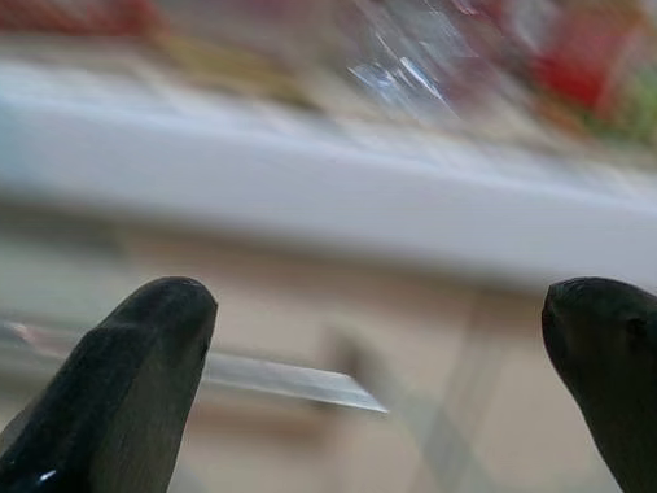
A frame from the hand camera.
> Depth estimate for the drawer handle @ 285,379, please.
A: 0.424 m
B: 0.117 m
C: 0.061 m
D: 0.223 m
D: 0.223 m
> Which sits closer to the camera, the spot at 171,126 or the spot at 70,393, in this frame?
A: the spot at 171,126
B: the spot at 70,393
B: the spot at 70,393
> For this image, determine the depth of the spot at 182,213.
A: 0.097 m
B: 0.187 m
B: 0.187 m
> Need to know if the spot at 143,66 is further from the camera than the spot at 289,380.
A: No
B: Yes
A: No
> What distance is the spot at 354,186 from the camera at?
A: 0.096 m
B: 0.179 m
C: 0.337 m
B: 0.179 m
